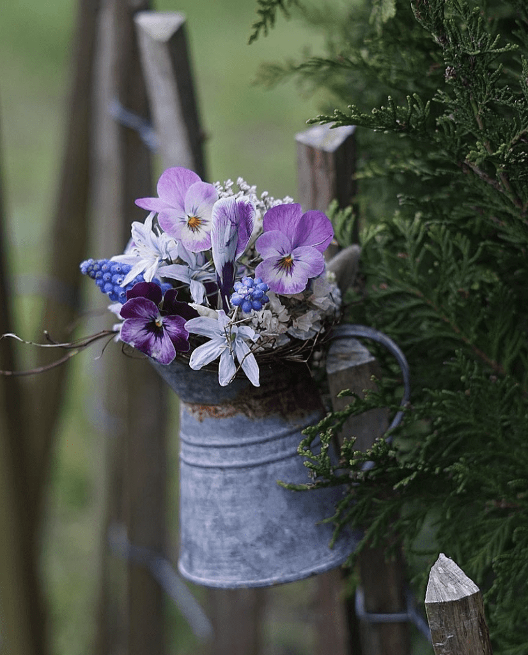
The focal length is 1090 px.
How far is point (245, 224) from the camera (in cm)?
48.5
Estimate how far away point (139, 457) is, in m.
0.842
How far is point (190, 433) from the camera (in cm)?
54.0
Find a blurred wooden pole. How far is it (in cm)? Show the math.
Position in the image: (326, 169)
Edges: (324, 125), (331, 256)
Size in pixels = sqrt((331 - 324)^2 + (256 - 125)^2) = 131 px
True size: about 7.5 cm
Distance = focal length * true size / size in pixels = 1090 * 7.5 / 131 = 62.4 cm
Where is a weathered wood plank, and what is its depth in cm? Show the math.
Position in the image: (170, 89)
Edges: (155, 11), (202, 178)
Size in pixels = sqrt((202 - 155)^2 + (178 - 11)^2) = 173 px
True size: about 10.8 cm
Distance = focal length * true size / size in pixels = 1090 * 10.8 / 173 = 68.0 cm
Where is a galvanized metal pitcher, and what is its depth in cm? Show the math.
Position in the image: (248, 477)
Edges: (232, 381), (268, 583)
Size in pixels = sqrt((268 - 232)^2 + (583 - 381)^2) = 205 px
True size: about 10.0 cm
Distance = focal length * true size / size in pixels = 1090 * 10.0 / 205 = 53.2 cm
